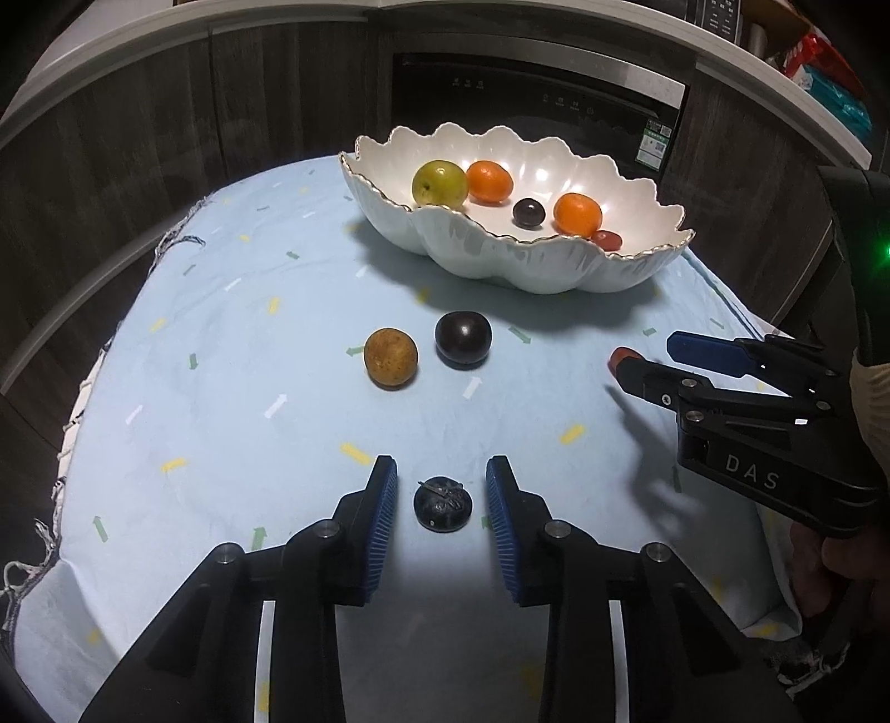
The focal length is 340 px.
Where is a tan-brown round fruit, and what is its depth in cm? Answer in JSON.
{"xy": [390, 352], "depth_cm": 15.3}
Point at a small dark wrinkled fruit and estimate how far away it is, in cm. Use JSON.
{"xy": [529, 214], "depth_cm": 25.6}
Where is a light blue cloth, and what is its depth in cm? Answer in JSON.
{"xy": [193, 452], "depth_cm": 12.8}
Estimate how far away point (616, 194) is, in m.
0.274
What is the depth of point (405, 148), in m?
0.283
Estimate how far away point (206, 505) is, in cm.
11.4
